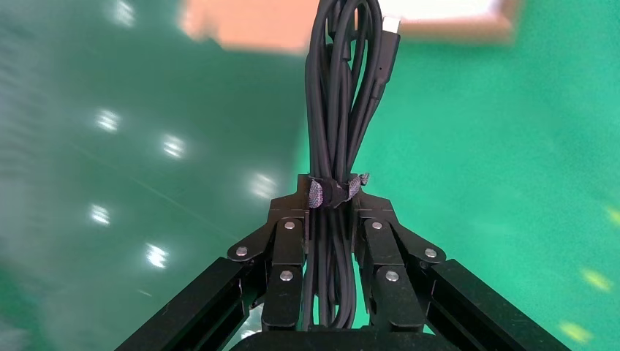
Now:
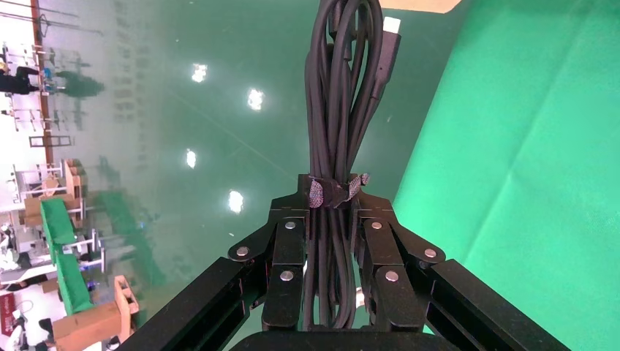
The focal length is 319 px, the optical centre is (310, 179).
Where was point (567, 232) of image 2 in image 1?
hidden
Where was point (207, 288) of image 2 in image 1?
on the gripper
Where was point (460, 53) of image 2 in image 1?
hidden
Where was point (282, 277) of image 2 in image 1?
on the gripper
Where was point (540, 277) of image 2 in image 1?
hidden
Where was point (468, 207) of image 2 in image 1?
hidden
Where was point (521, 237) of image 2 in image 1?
hidden
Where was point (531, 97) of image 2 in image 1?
[375, 129]
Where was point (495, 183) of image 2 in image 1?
hidden
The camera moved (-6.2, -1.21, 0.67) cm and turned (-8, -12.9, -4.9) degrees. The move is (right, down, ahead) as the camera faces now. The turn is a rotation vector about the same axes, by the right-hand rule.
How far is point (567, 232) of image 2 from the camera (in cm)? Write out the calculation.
Match in image 1: hidden, so can't triangulate
Estimated depth ≈ 29.7 cm
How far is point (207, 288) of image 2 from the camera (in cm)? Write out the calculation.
Match in image 1: it moves with the camera, so can't triangulate
Estimated depth ≈ 9.1 cm
